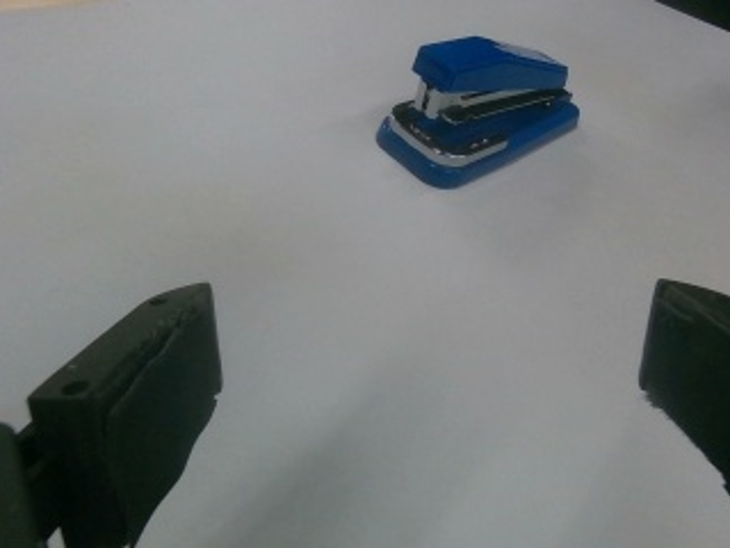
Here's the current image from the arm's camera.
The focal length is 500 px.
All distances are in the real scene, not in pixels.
Between point [509, 218] and point [217, 211], the distance is 13.7 cm.
Along the camera's viewing axis, point [509, 218] is 24.0 cm out.
In this photo, of point [160, 74] and point [217, 211], the one closer to the camera is point [217, 211].
In camera coordinates, point [252, 434] has a depth of 15.3 cm.
Between point [39, 192] and point [642, 480], the nearer to the camera turns out to be point [642, 480].
distance from point [642, 480] to point [683, 498] is roughly 1.4 cm
